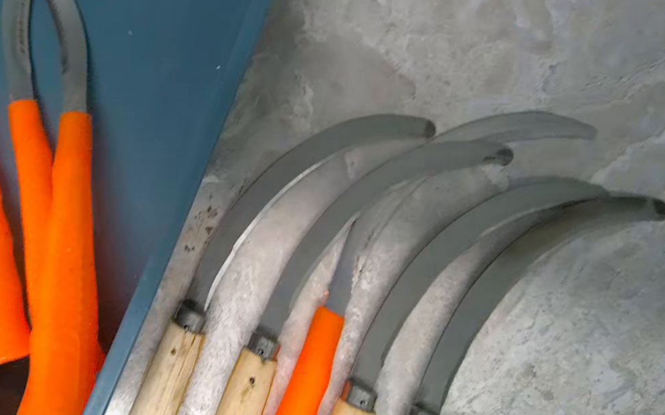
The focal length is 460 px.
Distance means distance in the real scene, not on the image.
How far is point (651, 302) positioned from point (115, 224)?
283 millimetres

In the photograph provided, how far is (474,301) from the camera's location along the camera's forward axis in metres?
0.257

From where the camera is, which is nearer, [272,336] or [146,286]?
[146,286]

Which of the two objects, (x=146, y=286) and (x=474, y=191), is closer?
(x=146, y=286)

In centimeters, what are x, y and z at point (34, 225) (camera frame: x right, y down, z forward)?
(-15.5, 0.9, 21.2)

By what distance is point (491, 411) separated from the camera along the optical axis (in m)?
0.261

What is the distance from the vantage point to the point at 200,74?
24.8cm

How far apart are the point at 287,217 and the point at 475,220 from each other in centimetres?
9.7

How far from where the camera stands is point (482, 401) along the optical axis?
260 millimetres

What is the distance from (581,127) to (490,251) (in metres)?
0.082

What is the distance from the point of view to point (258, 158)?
25.0cm

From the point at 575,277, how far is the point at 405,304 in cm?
9.1

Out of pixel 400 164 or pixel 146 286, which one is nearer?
pixel 146 286

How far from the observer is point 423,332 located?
25.8 cm

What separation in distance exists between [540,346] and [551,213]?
0.213 feet

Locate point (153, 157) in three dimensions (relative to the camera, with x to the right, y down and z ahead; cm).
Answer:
(-10.0, -2.6, 24.0)

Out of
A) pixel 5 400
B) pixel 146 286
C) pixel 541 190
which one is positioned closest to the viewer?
pixel 146 286

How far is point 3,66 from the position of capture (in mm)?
232

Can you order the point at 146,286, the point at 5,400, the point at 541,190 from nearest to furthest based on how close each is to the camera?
the point at 146,286 → the point at 5,400 → the point at 541,190

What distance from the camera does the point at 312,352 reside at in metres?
0.238

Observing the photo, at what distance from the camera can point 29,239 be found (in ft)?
0.690

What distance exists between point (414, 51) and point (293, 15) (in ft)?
0.230

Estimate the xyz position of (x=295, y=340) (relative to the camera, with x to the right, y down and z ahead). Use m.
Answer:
(-0.021, 0.066, 0.247)
